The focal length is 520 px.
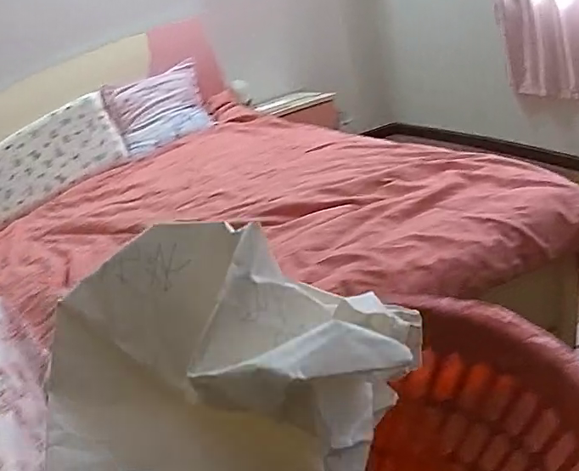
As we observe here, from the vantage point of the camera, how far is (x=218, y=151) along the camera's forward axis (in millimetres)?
1942

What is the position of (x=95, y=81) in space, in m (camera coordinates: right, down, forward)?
(-0.919, -0.770, 2.307)

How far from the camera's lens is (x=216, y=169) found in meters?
1.74

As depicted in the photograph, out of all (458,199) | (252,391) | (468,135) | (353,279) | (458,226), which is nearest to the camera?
(252,391)

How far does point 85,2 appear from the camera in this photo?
227.1 cm

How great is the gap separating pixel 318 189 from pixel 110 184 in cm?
103.2

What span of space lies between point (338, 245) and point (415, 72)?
2386 millimetres

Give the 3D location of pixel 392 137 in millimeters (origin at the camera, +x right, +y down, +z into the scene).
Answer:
(643, -648, 3299)

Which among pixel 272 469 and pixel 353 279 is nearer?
pixel 272 469

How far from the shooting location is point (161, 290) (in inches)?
4.29

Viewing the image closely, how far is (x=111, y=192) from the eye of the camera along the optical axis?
189.4 cm

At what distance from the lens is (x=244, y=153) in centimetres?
182.5

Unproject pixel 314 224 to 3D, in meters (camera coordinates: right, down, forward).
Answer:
(0.052, -0.024, 1.103)

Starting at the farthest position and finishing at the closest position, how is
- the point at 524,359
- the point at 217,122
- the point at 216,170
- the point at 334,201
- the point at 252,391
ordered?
1. the point at 217,122
2. the point at 216,170
3. the point at 334,201
4. the point at 524,359
5. the point at 252,391

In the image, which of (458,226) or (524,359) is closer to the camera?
(524,359)

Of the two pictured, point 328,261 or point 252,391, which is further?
point 328,261

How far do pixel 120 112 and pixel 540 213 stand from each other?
1922 millimetres

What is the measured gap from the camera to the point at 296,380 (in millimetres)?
88

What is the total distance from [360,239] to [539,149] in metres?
1.96

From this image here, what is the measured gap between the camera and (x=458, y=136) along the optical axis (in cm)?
292.4

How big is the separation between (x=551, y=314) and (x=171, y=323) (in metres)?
1.24

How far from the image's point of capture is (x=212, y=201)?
145.3 cm

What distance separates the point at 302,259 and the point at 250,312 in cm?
84.4
